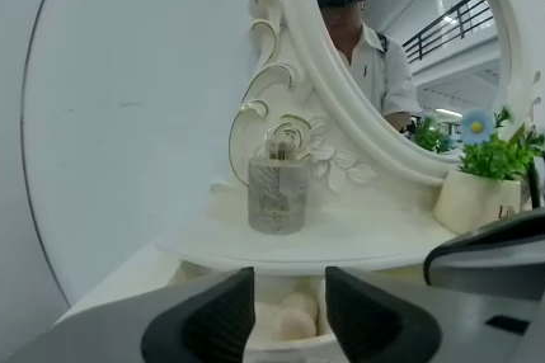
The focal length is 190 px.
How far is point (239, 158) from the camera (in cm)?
26.2
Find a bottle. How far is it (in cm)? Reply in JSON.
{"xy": [280, 178], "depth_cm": 18.4}
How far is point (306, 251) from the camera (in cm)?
17.2
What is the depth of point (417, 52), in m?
3.586
